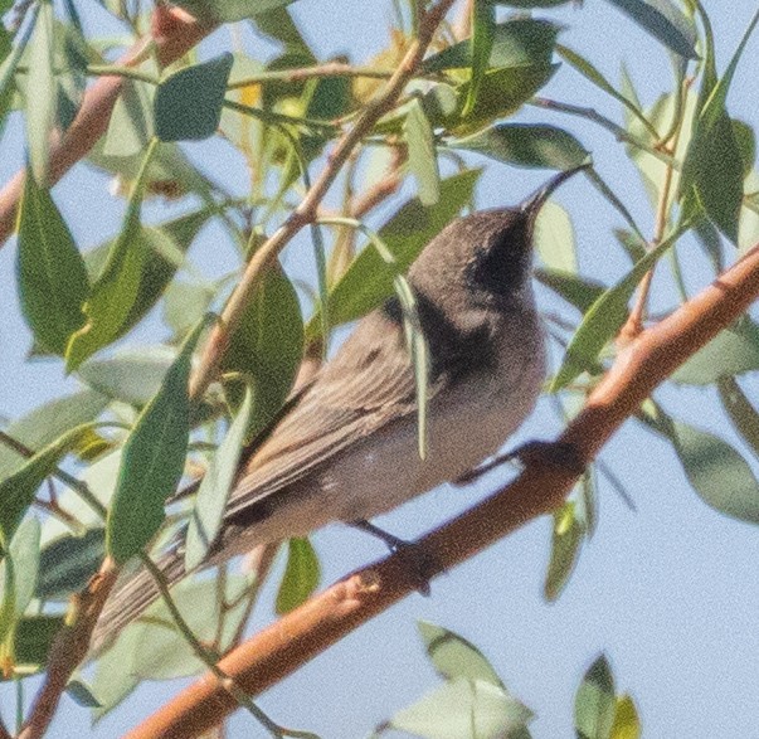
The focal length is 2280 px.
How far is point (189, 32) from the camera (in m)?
0.338
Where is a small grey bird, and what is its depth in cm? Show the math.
Pixel: (379, 402)
Opposite edges: (96, 651), (583, 168)
Size in the image = sqrt((583 - 96)^2 + (651 - 168)^2) = 686 px
Actual size: about 13.0 cm
Distance = focal length * actual size / size in the image = 2280 * 13.0 / 686 = 43.2 cm
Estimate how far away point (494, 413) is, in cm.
42.9
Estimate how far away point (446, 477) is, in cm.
42.7
